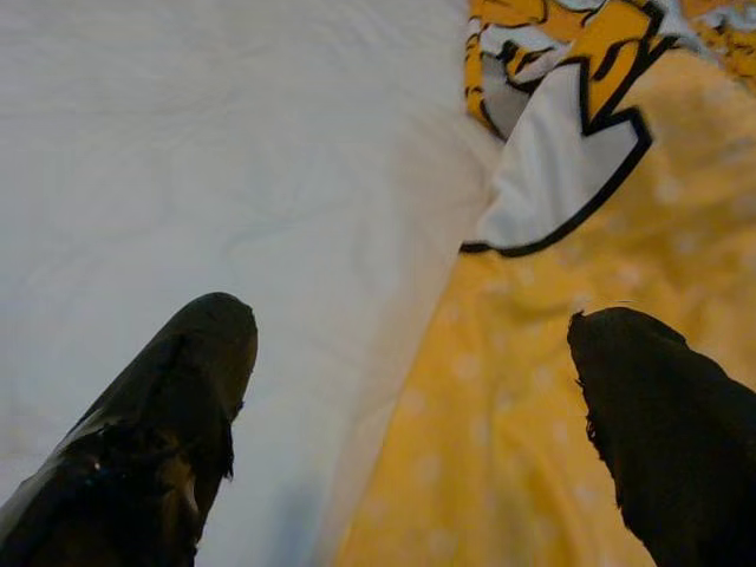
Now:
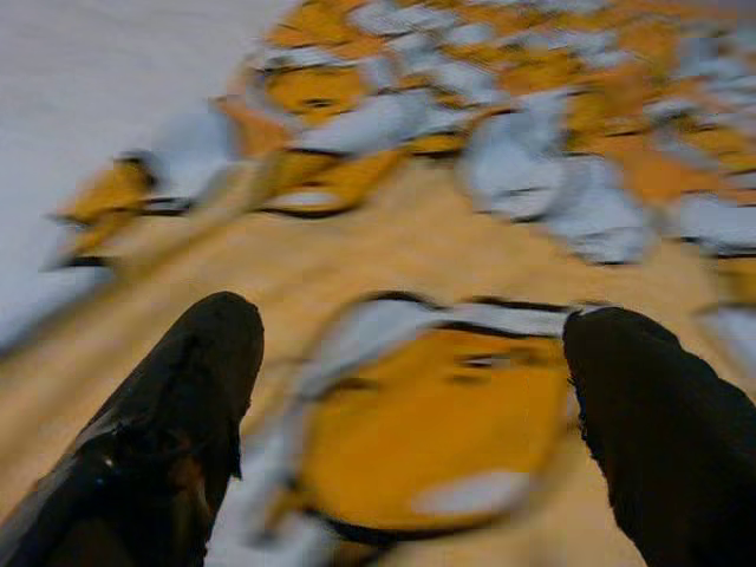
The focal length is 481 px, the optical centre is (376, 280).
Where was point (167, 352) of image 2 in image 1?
on the gripper
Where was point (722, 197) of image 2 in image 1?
out of view
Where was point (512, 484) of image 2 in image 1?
out of view
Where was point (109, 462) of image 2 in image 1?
on the gripper
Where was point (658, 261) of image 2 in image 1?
out of view
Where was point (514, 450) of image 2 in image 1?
out of view
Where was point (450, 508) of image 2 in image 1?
out of view
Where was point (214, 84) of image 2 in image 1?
[454, 66]
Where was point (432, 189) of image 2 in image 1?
out of view
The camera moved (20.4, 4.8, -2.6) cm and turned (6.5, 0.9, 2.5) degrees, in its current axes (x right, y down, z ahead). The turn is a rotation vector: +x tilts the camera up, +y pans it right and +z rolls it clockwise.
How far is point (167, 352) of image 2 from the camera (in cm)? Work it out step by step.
Match in image 1: it moves with the camera, so can't triangulate
Estimated depth ≈ 7.5 cm
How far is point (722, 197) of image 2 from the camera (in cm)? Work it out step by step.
Match in image 1: out of view, so can't triangulate
Estimated depth ≈ 40.6 cm
